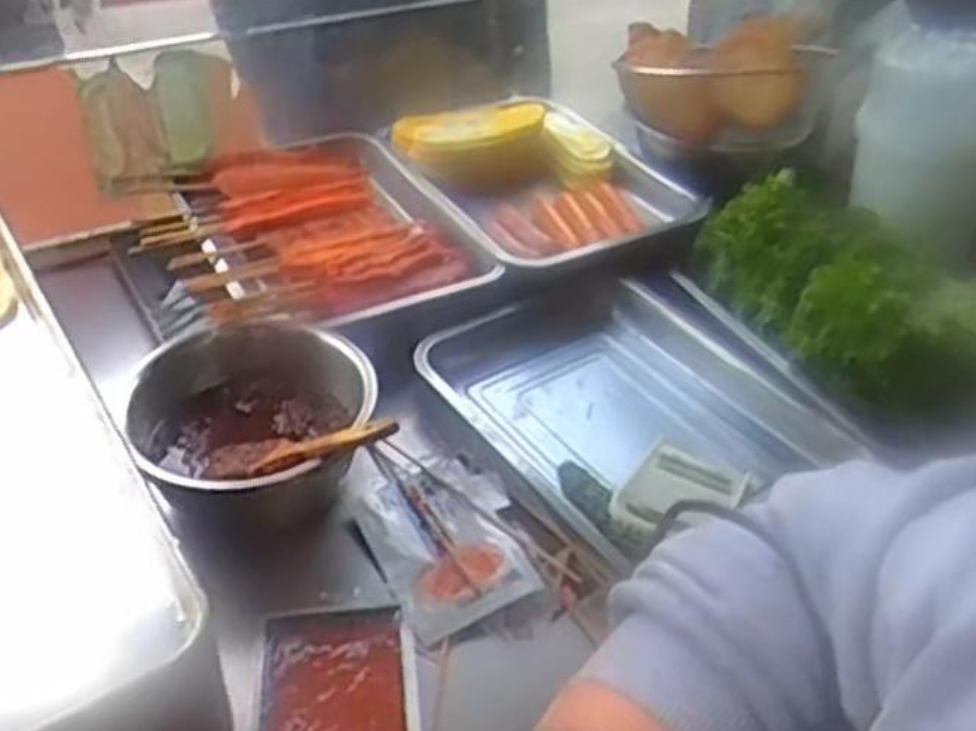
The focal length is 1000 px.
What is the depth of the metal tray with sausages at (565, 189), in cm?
112.2
